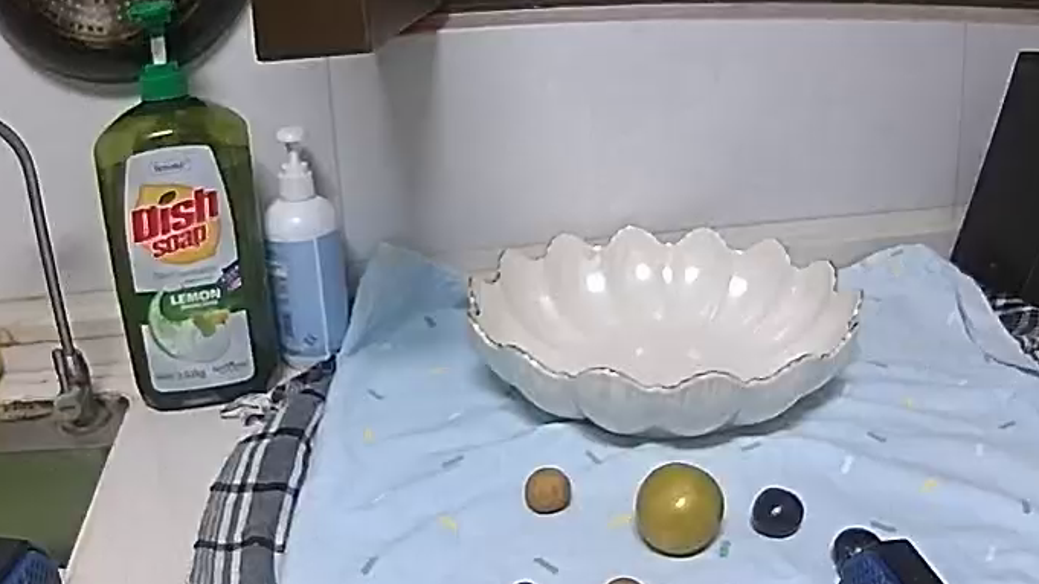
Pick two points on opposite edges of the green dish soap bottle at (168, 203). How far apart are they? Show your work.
True size ≈ 10.9 cm
Edge pixels: (104, 213), (255, 191)
Apparent size = √((255 − 104)² + (213 − 191)²) = 153 px
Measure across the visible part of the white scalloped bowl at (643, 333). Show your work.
True size ≈ 27.5 cm
Edge pixels: (472, 328), (855, 336)
Apparent size = √((855 − 472)² + (336 − 328)²) = 383 px
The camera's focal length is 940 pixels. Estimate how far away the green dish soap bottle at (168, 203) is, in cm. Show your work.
Distance = focal length × true size / apparent size = 940 × 10.9 / 153 = 67.0 cm
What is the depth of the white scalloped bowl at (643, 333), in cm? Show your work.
Distance = focal length × true size / apparent size = 940 × 27.5 / 383 = 67.5 cm
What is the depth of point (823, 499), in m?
0.515
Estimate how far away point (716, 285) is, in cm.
74.6
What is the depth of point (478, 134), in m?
0.758
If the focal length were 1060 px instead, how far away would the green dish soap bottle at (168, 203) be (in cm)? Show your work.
Distance = focal length × true size / apparent size = 1060 × 10.9 / 153 = 75.5 cm
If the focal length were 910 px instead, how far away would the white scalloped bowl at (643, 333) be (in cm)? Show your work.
Distance = focal length × true size / apparent size = 910 × 27.5 / 383 = 65.3 cm
